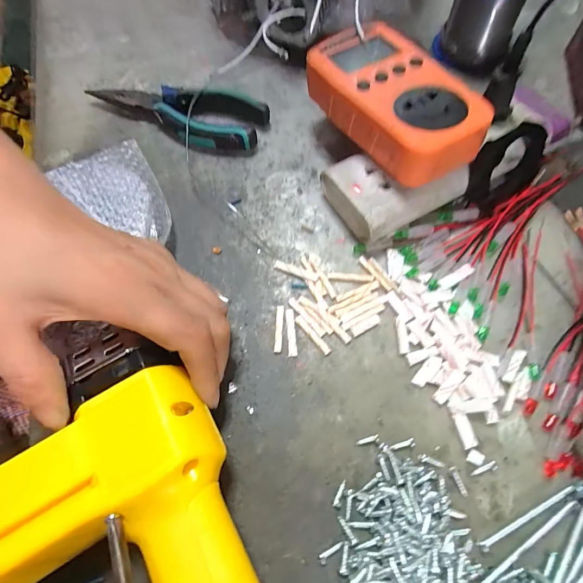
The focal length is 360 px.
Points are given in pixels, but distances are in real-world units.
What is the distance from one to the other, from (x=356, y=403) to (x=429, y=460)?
4.7 centimetres

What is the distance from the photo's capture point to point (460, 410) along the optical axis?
20.0 centimetres

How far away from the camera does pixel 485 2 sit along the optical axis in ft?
0.93

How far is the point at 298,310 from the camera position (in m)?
0.23

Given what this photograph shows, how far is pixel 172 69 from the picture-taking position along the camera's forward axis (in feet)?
1.10

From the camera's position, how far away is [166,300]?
173 mm

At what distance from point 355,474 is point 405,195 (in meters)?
0.17

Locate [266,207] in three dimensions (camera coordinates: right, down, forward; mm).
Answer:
(-18, -62, 269)

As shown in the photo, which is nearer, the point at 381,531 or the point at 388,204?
the point at 381,531

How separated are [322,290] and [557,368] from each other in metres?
0.14

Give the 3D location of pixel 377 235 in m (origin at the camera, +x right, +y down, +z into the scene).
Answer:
(0.056, -0.036, 0.236)

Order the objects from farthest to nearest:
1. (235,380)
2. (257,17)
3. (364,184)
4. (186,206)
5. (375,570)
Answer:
(257,17) > (186,206) > (364,184) > (235,380) > (375,570)

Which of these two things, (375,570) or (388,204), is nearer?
(375,570)

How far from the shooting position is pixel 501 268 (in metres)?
0.24

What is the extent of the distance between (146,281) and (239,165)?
153 mm

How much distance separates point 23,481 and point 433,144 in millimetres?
260

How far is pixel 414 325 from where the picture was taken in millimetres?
224

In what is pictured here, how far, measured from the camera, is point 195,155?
0.958 feet

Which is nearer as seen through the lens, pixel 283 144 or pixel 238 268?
pixel 238 268

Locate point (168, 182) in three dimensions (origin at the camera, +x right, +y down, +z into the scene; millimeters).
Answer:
(-98, -87, 287)

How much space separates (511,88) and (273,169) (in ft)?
0.56

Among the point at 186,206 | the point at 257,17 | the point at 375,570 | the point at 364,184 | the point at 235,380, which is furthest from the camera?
the point at 257,17

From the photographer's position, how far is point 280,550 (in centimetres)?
18.3
